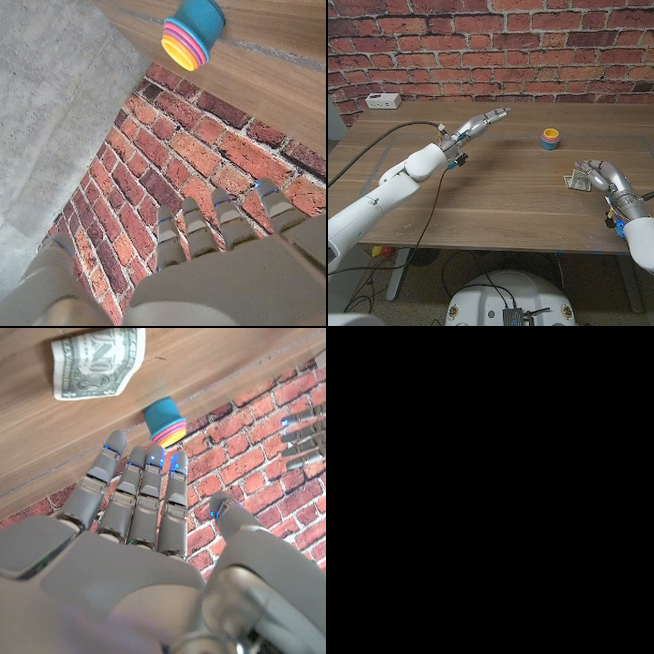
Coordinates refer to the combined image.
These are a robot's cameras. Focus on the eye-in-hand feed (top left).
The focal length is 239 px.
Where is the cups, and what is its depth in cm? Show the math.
Pixel: (191, 32)
Opposite edges: (175, 13), (212, 46)
Span in the image = sqrt((212 - 175)^2 + (46 - 13)^2) = 50 px
Real span ≈ 5.9 cm
Distance = focal length * real span / span in the image = 239 * 5.9 / 50 = 28.2 cm
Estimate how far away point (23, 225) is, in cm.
101.8
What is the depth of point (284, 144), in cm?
52.0
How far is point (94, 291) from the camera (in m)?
0.77
